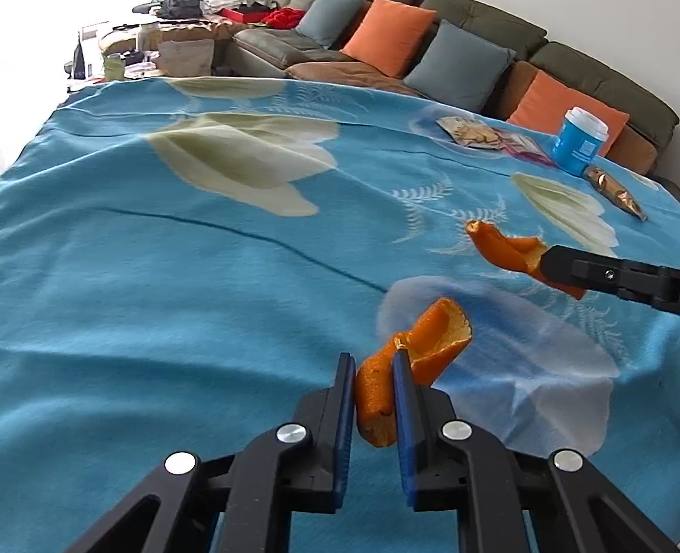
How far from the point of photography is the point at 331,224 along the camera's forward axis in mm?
198

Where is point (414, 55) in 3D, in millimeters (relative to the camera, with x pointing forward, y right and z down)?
(1434, 325, -1020)

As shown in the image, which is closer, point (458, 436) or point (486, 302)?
point (458, 436)

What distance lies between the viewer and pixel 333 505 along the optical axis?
65 millimetres

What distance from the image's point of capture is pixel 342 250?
0.609 feet

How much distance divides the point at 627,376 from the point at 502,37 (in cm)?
160.4

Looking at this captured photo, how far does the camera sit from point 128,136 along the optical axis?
0.714ft

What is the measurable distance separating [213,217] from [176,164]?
1.98 inches

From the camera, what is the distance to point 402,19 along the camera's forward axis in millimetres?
1358

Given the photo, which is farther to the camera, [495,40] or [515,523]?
[495,40]

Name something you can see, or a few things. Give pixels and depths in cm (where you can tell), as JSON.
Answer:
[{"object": "blue floral blanket", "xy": [130, 331], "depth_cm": 12.7}, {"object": "orange peel strip", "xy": [415, 354]}]

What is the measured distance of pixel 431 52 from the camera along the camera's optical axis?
132.1 centimetres

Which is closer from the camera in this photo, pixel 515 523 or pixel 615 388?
pixel 515 523

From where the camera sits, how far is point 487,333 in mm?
166

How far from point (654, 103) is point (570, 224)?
4.307 ft

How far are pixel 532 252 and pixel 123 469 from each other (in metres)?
0.204

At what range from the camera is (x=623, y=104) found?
93.8 centimetres

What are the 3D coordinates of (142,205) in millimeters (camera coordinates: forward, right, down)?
(178, -111, -38)
